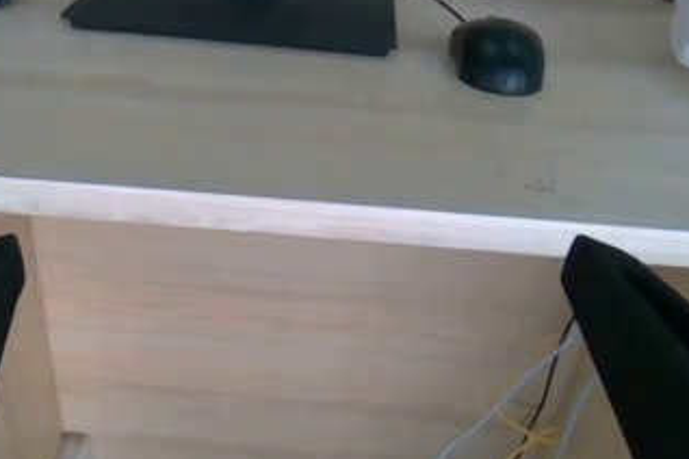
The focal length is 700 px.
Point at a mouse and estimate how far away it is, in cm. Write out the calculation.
Location: (495, 44)
Endpoints: (453, 57), (542, 57)
Apparent size = 542 − 453 = 89 px
Real size ≈ 5.1 cm
Depth = focal length × real size / apparent size = 700 × 5.1 / 89 = 40.1 cm
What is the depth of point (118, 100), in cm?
36.4
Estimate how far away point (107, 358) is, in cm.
99.5
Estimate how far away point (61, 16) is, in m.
0.46
